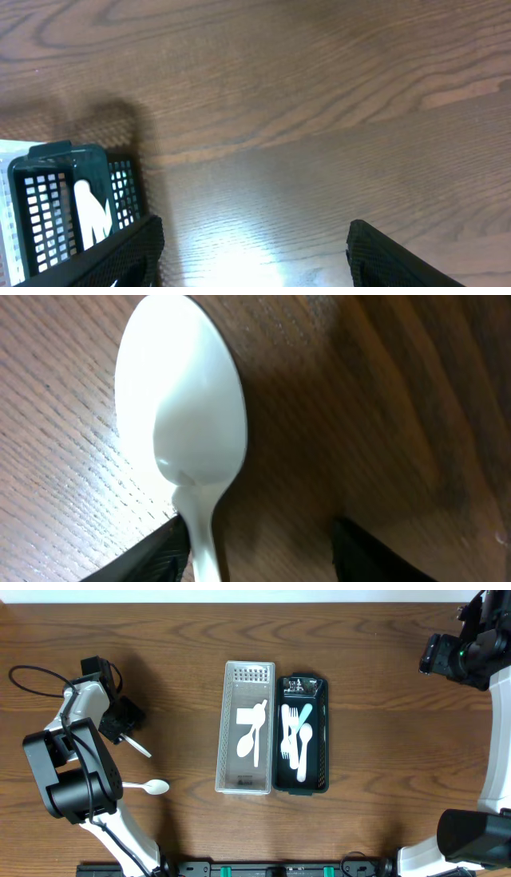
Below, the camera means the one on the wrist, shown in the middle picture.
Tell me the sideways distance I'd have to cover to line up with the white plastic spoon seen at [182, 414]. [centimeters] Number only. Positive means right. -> -2
